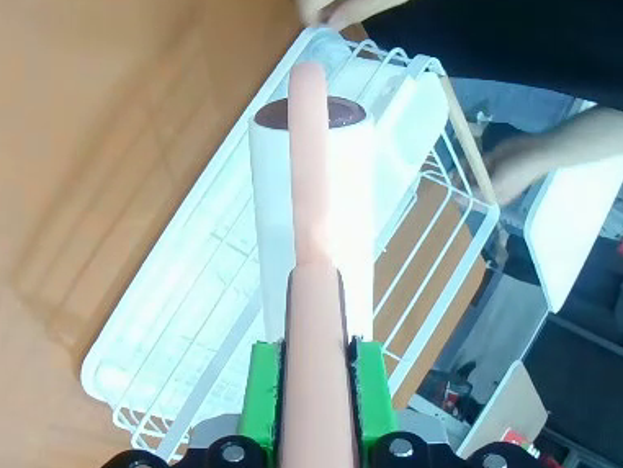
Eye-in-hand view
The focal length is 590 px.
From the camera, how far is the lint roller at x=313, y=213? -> I'd estimate 16.8 cm.
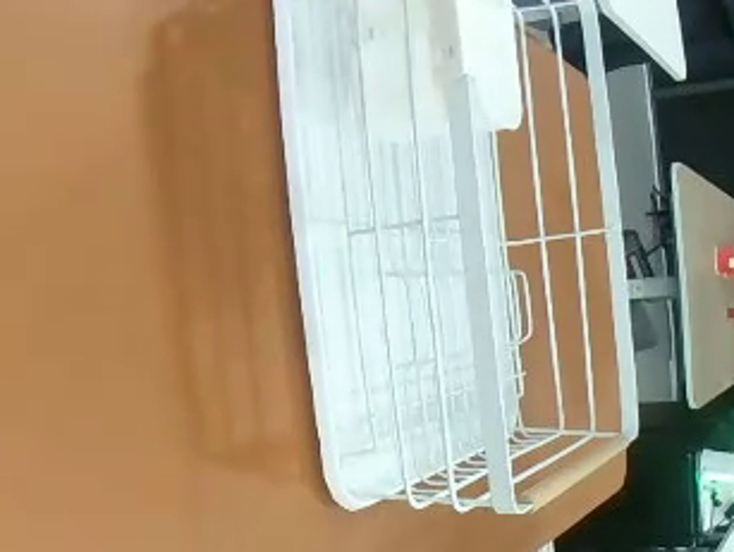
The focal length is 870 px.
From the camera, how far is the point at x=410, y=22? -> I'd estimate 55.8 cm.
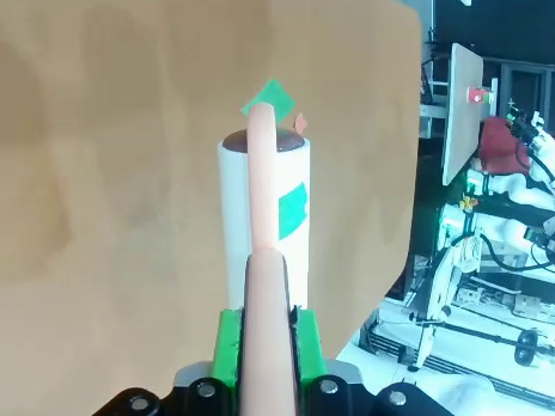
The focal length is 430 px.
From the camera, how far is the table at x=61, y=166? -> I'd estimate 23.3 cm.
